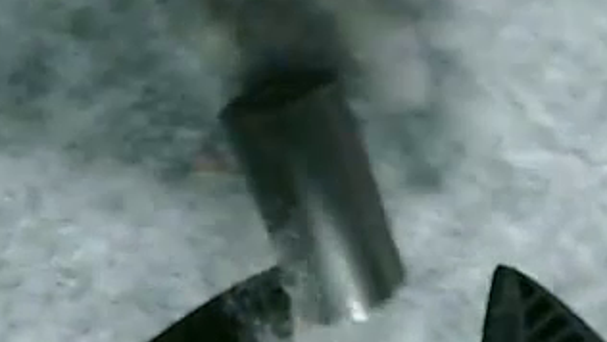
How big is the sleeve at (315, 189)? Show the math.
Real size ≈ 3.8 cm
Edge pixels: (269, 75), (367, 313)
Size in pixels = sqrt((367 - 269)^2 + (313 - 75)^2) = 257 px
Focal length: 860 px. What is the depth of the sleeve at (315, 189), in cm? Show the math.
Depth = focal length * real size / size in pixels = 860 * 3.8 / 257 = 12.7 cm
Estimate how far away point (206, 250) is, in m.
0.136
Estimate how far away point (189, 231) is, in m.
0.134
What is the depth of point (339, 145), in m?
0.122
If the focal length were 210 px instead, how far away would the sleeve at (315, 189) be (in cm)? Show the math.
Depth = focal length * real size / size in pixels = 210 * 3.8 / 257 = 3.1 cm
